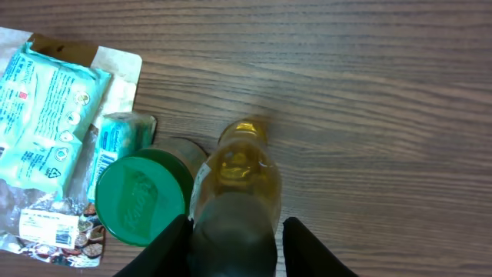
To shift a digital zoom from framing the bottle at (234, 207) to framing the barcode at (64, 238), which horizontal direction must the view pan in the image, left or right?

left

To crop the small teal pack at (127, 131) out of the photo while keeping the barcode, which edge should you trim from: bottom or top?

top

If the picture were gradually cropped from its right side, which of the green lid or the barcode would survive longer?

the barcode

If you cut the photo vertically between the small teal pack at (127, 131) and the teal wipes pack at (51, 88), would the teal wipes pack at (51, 88) be on the right-hand piece?

no

For a viewer looking at a mirror reflection of this photo, which item sits on the left-hand side, the green lid or the teal wipes pack at (51, 88)?

the green lid

